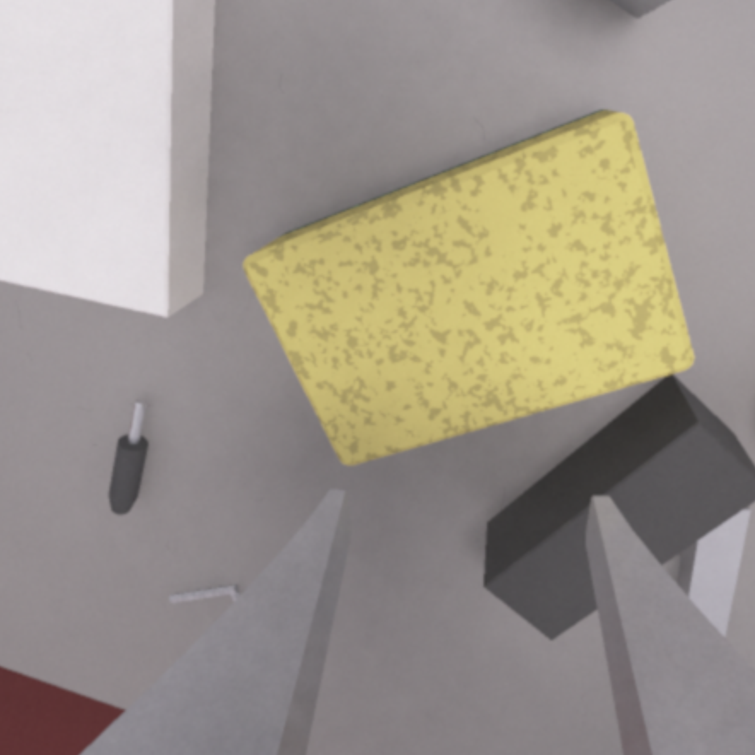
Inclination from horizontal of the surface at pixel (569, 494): 90 degrees
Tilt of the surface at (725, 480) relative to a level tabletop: 0 degrees
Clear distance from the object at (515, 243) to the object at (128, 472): 7.1 cm
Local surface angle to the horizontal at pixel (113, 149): 0 degrees
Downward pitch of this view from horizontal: 63 degrees
